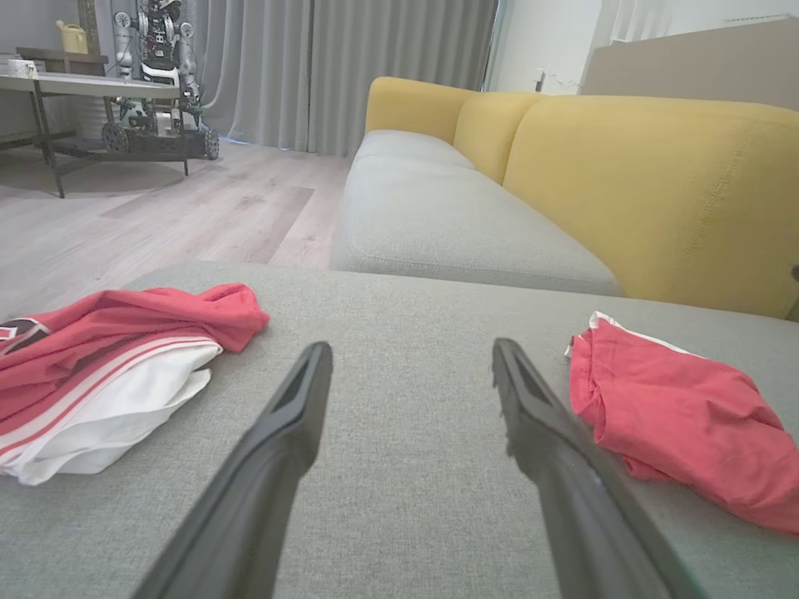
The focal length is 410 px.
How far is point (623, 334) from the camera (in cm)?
34.8
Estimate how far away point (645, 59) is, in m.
1.278
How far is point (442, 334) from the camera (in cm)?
39.7
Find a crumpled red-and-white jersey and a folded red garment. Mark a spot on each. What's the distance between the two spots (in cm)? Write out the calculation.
Crumpled red-and-white jersey: pixel (43, 382), depth: about 23.9 cm
Folded red garment: pixel (692, 425), depth: about 27.0 cm
Offset in the image plane: about 41.6 cm
Depth offset = 27.0 - 23.9 = 3.1 cm
Straight-line distance = sqrt(offset in the image plane^2 + depth offset^2) = sqrt(41.6^2 + 3.1^2) = 41.7 cm
